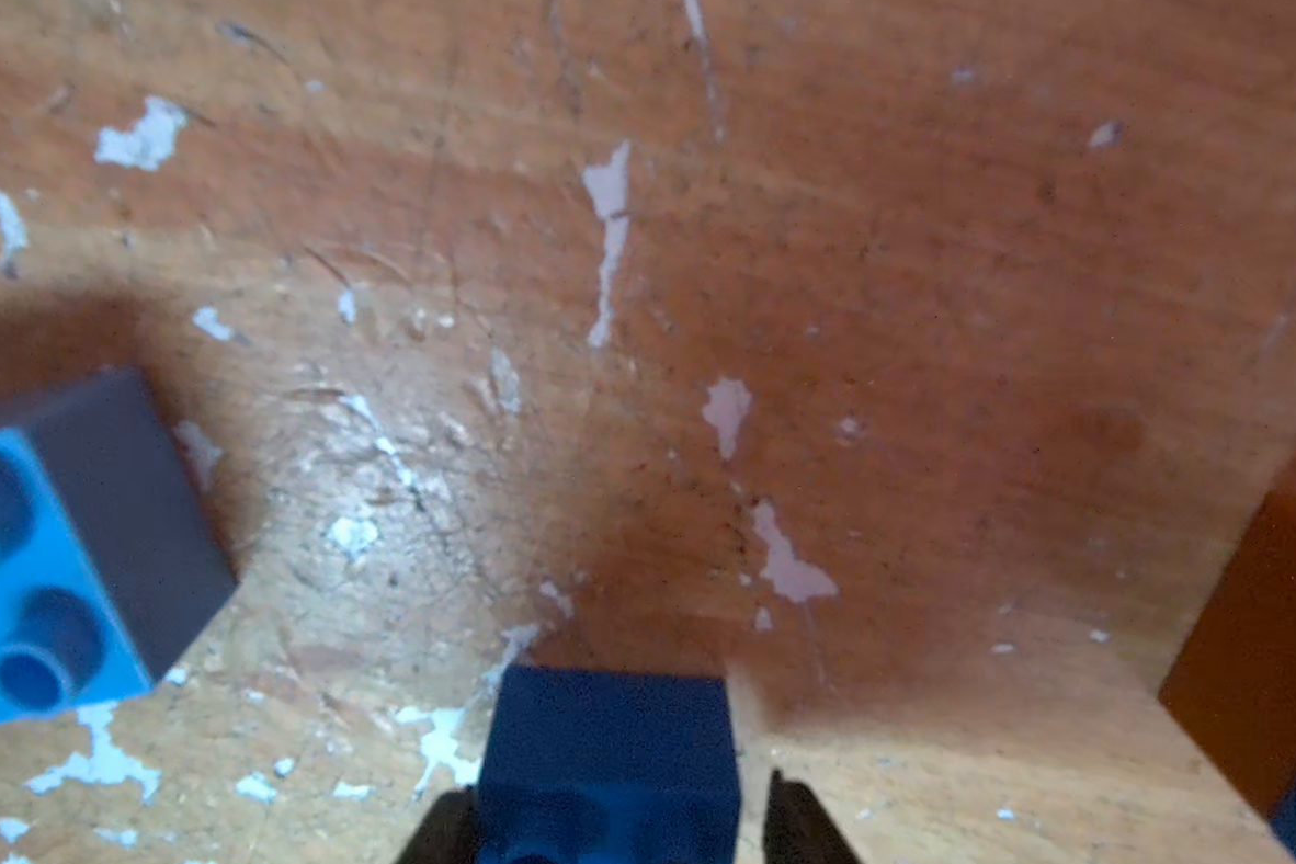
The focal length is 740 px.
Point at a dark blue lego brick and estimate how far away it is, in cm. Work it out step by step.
Pixel: (612, 773)
Opposite edges: (482, 832), (733, 849)
Span in the image = sqrt((733 - 482)**2 + (849 - 832)**2) = 252 px
Physical span ~ 2.9 cm
Distance from the camera = focal length * physical span / span in the image = 740 * 2.9 / 252 = 8.5 cm
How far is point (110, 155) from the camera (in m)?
0.083
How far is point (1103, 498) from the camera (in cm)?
9.4
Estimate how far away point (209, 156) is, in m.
0.083
